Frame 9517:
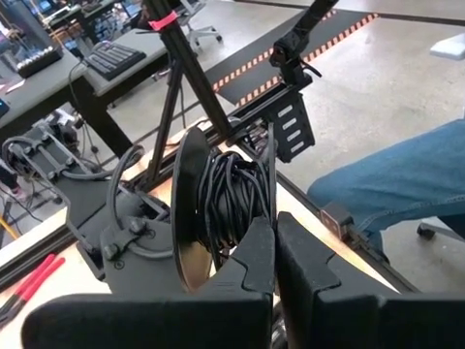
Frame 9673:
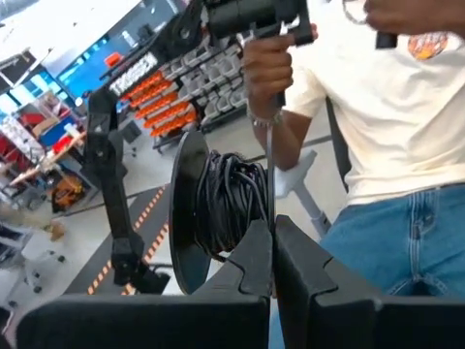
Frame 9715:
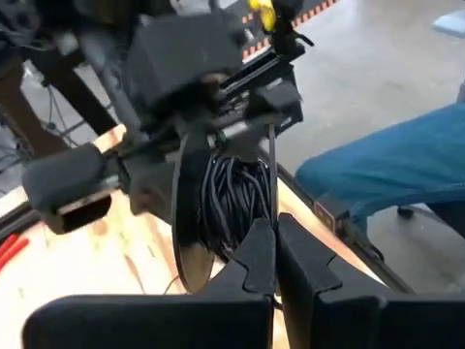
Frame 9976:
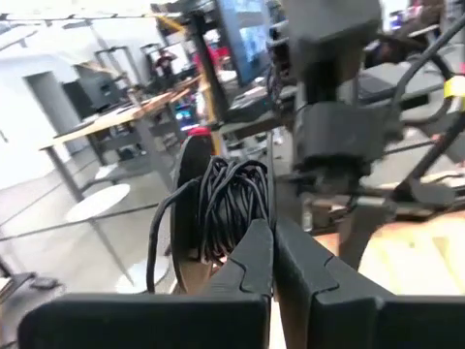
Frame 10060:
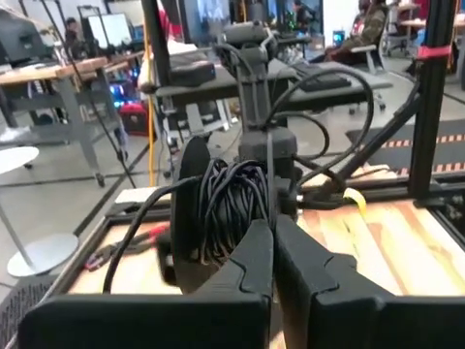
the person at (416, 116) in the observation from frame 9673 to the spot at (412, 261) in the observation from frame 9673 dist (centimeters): 29
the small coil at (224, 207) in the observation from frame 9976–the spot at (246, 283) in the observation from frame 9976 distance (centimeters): 7
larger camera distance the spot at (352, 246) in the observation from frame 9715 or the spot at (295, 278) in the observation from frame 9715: spot at (352, 246) in the observation from frame 9715
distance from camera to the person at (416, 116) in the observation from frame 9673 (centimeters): 63
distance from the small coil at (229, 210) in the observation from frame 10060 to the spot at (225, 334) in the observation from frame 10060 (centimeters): 9
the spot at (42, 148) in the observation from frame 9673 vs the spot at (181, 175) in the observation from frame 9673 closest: spot at (181, 175) in the observation from frame 9673
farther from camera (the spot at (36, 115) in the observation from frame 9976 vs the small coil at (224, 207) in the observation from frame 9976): spot at (36, 115) in the observation from frame 9976
